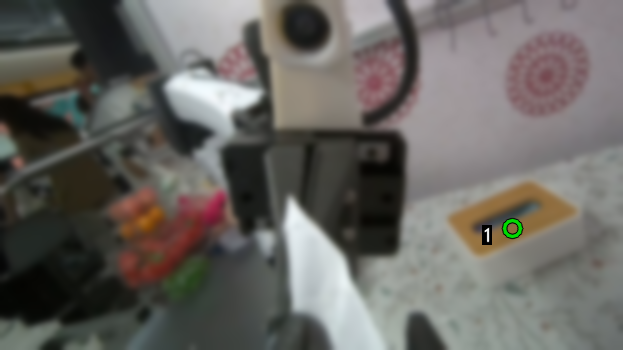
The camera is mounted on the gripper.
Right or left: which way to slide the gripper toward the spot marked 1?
Easy: right.
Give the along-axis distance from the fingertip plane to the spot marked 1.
31.1 centimeters forward.
